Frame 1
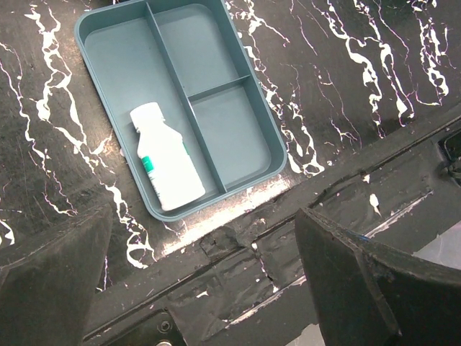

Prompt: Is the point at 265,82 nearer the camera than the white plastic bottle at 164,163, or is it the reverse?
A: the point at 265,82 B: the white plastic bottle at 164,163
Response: B

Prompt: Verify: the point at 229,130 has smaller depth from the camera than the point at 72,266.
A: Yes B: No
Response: B

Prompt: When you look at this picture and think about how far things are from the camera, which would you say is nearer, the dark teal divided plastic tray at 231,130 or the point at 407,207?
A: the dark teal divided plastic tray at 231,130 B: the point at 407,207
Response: A

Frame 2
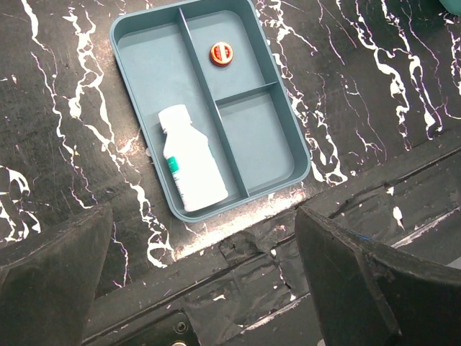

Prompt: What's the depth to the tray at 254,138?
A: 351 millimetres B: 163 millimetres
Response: A

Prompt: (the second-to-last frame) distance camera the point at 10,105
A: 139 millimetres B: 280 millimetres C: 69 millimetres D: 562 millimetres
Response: B

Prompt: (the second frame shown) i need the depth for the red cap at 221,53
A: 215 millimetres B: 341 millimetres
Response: B

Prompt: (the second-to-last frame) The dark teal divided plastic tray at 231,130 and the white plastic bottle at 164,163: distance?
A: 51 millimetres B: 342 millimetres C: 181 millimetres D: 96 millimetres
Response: D

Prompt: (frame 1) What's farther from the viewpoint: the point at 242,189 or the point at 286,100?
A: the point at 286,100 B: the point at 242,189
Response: A

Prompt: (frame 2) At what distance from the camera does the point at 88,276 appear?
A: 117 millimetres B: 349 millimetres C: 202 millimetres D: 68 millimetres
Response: A

